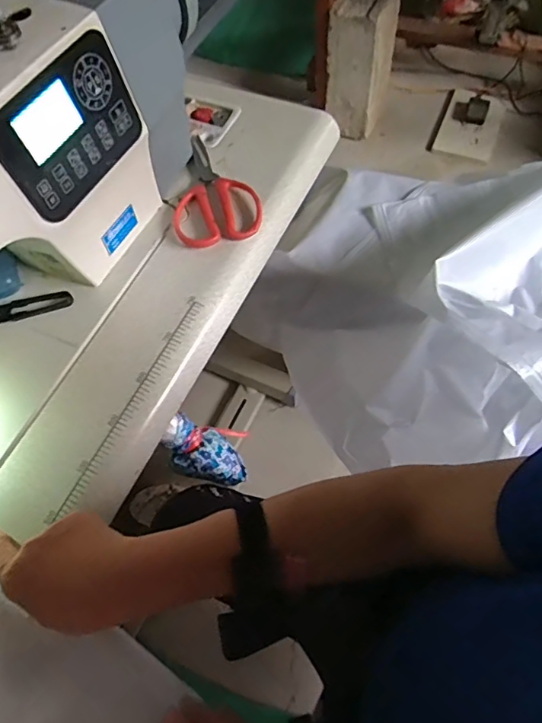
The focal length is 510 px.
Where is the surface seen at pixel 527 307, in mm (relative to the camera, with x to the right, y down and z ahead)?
(379, -80, 753)

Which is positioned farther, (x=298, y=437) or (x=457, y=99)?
(x=457, y=99)

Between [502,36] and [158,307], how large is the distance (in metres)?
1.628

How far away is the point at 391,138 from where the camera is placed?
1761 mm

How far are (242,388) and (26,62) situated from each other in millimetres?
968

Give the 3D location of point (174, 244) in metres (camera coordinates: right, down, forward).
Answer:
(-0.112, -0.136, 0.595)

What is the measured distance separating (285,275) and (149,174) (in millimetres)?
348

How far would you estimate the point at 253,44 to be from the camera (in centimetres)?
192.4

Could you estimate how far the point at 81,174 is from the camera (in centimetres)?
47.2

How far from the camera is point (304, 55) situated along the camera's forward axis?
184.0 cm

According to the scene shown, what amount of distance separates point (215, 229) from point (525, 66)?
60.79 inches

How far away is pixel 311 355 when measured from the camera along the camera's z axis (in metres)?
0.969

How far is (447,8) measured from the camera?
73.34 inches

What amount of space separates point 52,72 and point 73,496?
0.361m

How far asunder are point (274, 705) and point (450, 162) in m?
1.586

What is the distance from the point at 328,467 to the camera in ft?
4.191

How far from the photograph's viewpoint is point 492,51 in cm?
162.6

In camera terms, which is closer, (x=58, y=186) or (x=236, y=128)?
(x=58, y=186)

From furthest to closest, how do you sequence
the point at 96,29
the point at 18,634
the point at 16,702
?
1. the point at 96,29
2. the point at 18,634
3. the point at 16,702

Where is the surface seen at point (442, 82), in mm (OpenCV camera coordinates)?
(624, -1014, 1857)

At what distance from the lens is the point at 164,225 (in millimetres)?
614

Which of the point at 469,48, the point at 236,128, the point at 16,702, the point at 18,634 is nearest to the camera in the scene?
the point at 16,702
